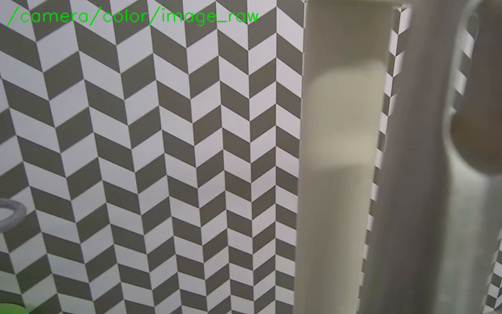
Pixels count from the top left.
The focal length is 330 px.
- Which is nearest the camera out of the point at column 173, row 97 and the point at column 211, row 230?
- The point at column 173, row 97 is the nearer one.
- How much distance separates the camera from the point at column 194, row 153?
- 33.2 centimeters or so.
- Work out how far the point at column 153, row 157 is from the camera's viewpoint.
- I'd say 32.9 centimeters.
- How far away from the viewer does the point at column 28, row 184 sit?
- Looks like 32.4 centimeters.
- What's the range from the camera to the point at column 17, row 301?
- 35.5 centimeters from the camera.
